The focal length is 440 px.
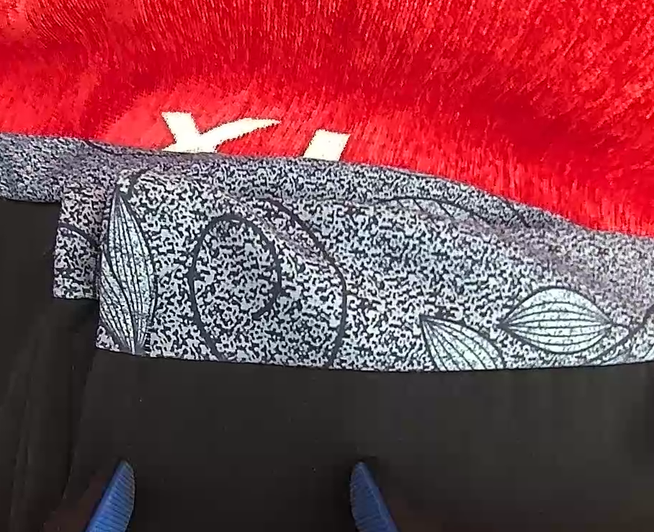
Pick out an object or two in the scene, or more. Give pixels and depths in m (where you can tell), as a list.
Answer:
- red blanket [324, 30]
- black pants [252, 441]: 0.113 m

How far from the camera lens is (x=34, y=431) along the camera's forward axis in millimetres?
103

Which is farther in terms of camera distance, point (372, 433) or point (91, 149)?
point (91, 149)

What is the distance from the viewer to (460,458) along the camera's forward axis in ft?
0.386

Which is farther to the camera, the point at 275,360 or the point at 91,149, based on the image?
the point at 91,149

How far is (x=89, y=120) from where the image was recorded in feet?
0.604

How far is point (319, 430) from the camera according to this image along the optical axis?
0.117m

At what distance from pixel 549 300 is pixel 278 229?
0.091 metres

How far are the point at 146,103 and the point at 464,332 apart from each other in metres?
0.165

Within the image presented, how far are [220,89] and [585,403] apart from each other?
19.3cm

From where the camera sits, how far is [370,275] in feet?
0.423

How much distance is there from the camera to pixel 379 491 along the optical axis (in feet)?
0.305

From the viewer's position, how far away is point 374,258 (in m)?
0.130

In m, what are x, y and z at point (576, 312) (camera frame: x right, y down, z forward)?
(0.087, 0.012, 0.137)

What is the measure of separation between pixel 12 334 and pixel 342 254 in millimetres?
115

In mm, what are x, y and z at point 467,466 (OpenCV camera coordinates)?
(43, 55, 116)

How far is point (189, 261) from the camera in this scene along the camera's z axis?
4.83 inches

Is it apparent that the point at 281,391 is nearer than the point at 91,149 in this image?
Yes
